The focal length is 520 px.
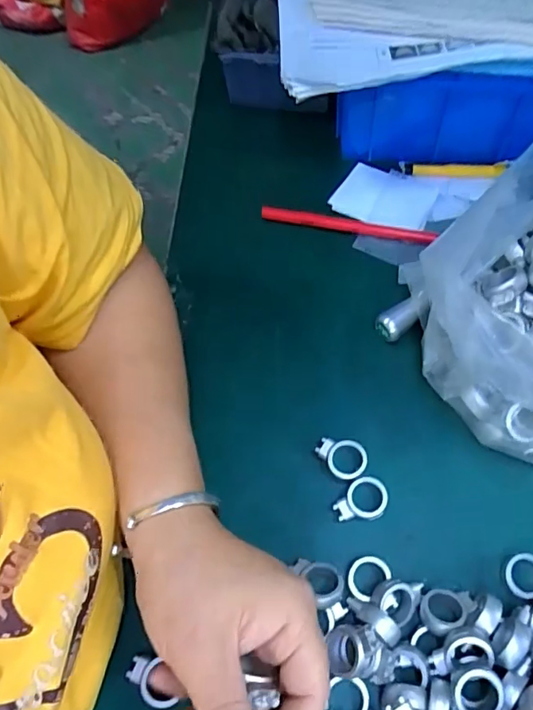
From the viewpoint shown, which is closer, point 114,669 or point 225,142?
point 114,669

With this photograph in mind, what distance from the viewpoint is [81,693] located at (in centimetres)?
26.4

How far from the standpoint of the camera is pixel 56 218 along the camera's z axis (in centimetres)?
22.9

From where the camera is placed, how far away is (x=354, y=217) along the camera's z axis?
0.427 m

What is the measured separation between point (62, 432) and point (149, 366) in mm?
69

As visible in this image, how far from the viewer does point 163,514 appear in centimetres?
24.1

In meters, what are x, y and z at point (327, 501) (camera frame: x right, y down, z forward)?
(0.041, 0.095, 0.324)

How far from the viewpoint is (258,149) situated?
0.504 m

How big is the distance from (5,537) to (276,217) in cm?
29.8

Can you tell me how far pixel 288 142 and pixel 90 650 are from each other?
0.433 m

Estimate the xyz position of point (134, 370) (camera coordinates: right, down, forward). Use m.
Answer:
(-0.068, 0.009, 0.287)

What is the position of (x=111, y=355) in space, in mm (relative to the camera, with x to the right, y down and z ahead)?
(-79, 1, 288)

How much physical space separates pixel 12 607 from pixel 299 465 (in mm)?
178

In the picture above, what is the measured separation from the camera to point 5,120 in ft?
0.701

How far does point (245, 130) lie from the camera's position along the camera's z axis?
503mm

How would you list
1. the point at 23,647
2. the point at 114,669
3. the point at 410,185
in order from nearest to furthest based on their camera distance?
the point at 23,647
the point at 114,669
the point at 410,185

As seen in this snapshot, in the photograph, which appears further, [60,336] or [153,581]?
[60,336]

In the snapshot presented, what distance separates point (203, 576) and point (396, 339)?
216mm

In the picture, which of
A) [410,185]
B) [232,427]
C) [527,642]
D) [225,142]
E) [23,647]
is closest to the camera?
[23,647]

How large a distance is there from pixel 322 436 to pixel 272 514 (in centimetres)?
5.9

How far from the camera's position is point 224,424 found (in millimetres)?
355

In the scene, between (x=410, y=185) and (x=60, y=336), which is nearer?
(x=60, y=336)

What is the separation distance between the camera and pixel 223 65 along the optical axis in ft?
1.509
